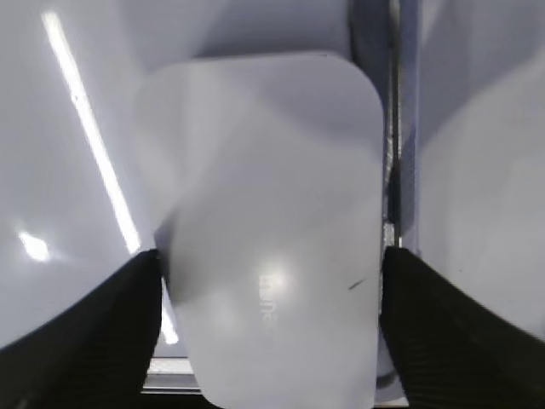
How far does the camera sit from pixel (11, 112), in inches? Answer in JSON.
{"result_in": 6.5}

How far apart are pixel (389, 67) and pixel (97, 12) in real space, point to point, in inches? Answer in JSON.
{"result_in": 3.9}

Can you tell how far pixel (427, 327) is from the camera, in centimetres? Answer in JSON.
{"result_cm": 9.0}

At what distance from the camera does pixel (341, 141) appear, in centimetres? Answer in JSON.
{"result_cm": 10.0}

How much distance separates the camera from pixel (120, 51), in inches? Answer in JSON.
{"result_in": 5.8}

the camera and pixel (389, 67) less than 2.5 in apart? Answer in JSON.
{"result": false}

